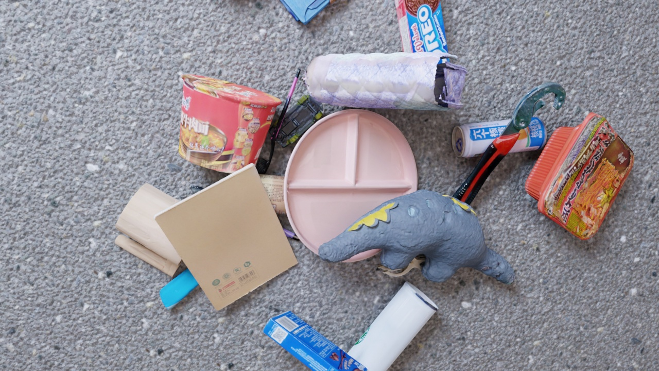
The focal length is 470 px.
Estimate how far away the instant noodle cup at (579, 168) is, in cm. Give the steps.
Opposite edges: (607, 120), (550, 219)
True size ≈ 17.8 cm
Size in pixels = √((607 - 550)² + (219 - 120)²) = 114 px
Depth = focal length · true size / size in pixels = 470 · 17.8 / 114 = 73.4 cm
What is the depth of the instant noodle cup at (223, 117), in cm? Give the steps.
Opposite edges: (181, 103), (281, 103)
True size ≈ 14.0 cm
Size in pixels = 281 - 181 = 100 px
Depth = focal length · true size / size in pixels = 470 · 14.0 / 100 = 65.8 cm
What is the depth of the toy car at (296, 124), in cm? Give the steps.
Opposite edges: (277, 142), (317, 102)
True size ≈ 8.7 cm
Size in pixels = √((317 - 277)² + (142 - 102)²) = 57 px
Depth = focal length · true size / size in pixels = 470 · 8.7 / 57 = 71.7 cm
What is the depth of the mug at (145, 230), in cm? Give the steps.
Opposite edges: (115, 225), (184, 265)
True size ≈ 11.9 cm
Size in pixels = √((184 - 115)² + (265 - 225)²) = 80 px
Depth = focal length · true size / size in pixels = 470 · 11.9 / 80 = 69.9 cm
